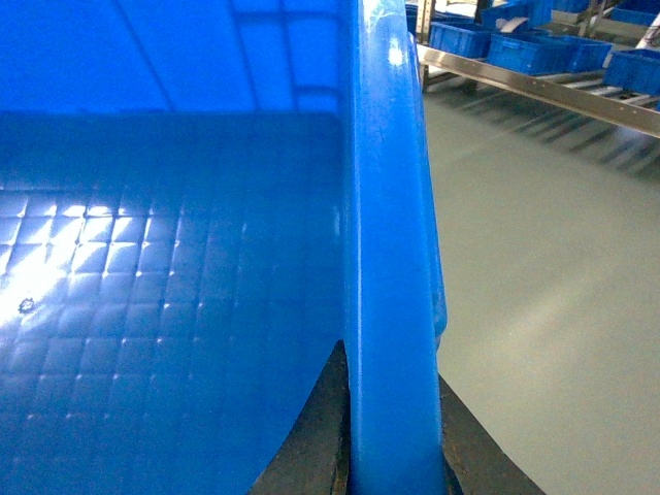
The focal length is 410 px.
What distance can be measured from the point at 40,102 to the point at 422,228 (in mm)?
340

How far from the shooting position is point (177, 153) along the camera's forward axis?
11.69 inches

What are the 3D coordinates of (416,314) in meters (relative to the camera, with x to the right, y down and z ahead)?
(0.015, 0.011, 0.079)

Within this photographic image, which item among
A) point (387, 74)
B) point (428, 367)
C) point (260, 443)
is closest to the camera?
point (428, 367)

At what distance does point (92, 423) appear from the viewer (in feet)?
0.73

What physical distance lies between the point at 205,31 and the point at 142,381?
205mm

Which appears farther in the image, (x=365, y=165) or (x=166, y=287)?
(x=166, y=287)

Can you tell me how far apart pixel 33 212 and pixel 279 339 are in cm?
19.8

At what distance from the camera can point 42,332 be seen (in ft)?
0.81

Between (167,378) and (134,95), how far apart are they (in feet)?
0.66

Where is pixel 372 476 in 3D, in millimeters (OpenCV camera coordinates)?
(6, 36, 67)

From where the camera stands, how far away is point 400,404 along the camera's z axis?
0.235ft

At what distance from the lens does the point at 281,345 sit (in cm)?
23.6

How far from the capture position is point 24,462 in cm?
21.7

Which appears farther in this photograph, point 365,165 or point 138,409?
point 138,409

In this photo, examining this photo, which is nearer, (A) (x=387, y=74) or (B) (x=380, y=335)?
(B) (x=380, y=335)

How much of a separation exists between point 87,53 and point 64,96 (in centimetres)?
5.6

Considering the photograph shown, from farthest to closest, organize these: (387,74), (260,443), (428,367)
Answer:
(260,443) > (387,74) > (428,367)

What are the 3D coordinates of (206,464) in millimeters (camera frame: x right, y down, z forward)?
(-67, 107, 211)

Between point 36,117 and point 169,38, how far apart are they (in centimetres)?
14.7

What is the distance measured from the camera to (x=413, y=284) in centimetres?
8.0

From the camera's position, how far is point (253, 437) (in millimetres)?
215

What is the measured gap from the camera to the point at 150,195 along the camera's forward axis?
0.28 meters
